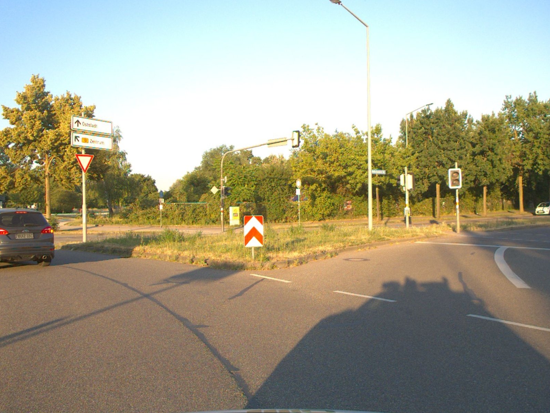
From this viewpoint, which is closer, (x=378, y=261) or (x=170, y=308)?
(x=170, y=308)

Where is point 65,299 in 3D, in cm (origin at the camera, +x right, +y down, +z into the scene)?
(-350, 148, 921)

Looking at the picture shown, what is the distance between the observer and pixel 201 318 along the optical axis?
7.61 metres

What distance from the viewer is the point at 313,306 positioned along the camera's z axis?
845 centimetres

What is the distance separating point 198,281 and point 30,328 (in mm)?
4742

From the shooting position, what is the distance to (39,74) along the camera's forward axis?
39508mm

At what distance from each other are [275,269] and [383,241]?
28.9 ft

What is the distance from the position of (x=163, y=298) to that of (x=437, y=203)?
49908 mm

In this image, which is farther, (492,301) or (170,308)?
(492,301)

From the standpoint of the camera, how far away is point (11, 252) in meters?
12.9

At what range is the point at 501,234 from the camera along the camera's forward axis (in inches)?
1033

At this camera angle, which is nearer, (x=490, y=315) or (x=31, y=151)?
(x=490, y=315)

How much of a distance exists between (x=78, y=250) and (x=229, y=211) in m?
27.3

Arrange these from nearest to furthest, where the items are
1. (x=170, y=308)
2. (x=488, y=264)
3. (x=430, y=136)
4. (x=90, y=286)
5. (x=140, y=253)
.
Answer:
(x=170, y=308) → (x=90, y=286) → (x=488, y=264) → (x=140, y=253) → (x=430, y=136)

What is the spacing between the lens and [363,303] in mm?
8820

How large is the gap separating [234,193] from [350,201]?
40.5 ft

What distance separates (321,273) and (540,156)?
60.8 metres

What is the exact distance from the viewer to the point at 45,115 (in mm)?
38232

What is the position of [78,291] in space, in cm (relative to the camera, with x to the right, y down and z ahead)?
(-353, 146, 991)

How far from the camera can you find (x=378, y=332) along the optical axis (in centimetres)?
676

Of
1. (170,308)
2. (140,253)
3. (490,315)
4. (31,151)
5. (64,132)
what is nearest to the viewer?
(490,315)

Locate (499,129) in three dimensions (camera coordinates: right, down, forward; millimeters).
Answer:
(24882, -8119, 62077)

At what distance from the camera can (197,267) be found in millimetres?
13895
